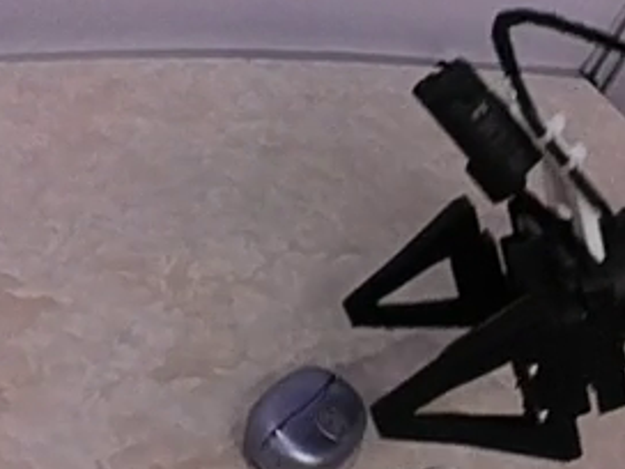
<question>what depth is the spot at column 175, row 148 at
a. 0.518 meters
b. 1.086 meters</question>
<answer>a</answer>
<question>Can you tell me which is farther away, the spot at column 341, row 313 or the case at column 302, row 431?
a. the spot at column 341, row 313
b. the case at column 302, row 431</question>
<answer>a</answer>
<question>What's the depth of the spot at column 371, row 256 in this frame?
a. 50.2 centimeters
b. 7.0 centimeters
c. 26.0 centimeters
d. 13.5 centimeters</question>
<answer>a</answer>
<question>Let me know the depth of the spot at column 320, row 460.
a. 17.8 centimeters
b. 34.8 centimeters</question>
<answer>b</answer>
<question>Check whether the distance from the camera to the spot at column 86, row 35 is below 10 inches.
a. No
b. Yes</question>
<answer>a</answer>
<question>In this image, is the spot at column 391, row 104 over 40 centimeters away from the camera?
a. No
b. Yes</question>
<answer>b</answer>
